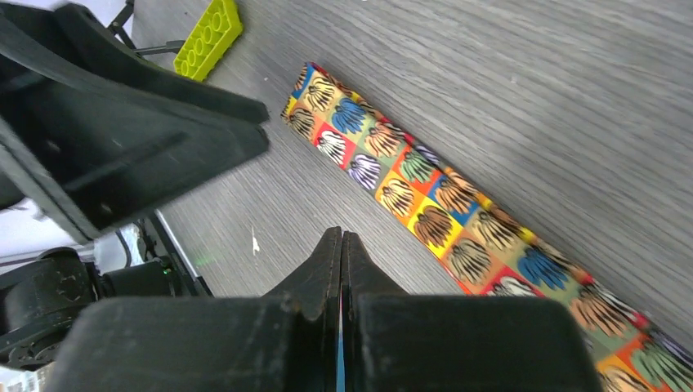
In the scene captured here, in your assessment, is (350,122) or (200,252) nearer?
(350,122)

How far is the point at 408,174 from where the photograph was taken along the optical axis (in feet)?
0.55

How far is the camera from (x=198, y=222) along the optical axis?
351 millimetres

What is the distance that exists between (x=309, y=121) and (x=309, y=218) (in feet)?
0.24

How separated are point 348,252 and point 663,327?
0.11 metres

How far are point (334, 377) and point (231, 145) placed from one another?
11.6cm

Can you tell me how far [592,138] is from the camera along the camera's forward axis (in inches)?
4.96

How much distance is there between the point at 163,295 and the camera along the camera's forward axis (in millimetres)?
356

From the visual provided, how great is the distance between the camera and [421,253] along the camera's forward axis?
0.18 metres

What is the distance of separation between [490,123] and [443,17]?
53 millimetres

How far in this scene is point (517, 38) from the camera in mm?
138

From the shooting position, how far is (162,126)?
0.477ft

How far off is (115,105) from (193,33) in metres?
0.18

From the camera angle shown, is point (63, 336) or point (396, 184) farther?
point (63, 336)

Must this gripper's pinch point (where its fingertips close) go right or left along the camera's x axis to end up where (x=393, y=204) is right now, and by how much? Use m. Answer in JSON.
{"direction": "right", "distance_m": 0.025}

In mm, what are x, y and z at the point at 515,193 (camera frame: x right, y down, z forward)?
(69, -1, 146)

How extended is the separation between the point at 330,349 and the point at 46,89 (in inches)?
5.68

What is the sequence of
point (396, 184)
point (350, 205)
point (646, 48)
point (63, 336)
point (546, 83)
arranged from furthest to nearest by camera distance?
point (63, 336)
point (350, 205)
point (396, 184)
point (546, 83)
point (646, 48)

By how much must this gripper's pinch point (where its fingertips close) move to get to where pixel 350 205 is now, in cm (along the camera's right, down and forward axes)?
(0.5, -1.2, 6.0)

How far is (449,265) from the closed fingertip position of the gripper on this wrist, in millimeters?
52

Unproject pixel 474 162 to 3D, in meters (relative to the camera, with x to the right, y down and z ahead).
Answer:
(0.056, -0.016, 0.156)

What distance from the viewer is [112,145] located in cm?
14.2

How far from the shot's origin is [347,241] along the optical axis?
0.12 m

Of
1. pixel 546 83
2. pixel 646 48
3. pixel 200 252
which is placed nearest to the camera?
pixel 646 48

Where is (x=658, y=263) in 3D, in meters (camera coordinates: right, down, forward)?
(0.104, 0.022, 0.118)

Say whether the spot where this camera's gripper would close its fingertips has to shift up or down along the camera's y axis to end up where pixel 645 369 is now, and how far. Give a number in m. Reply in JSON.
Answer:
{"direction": "down", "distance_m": 0.040}
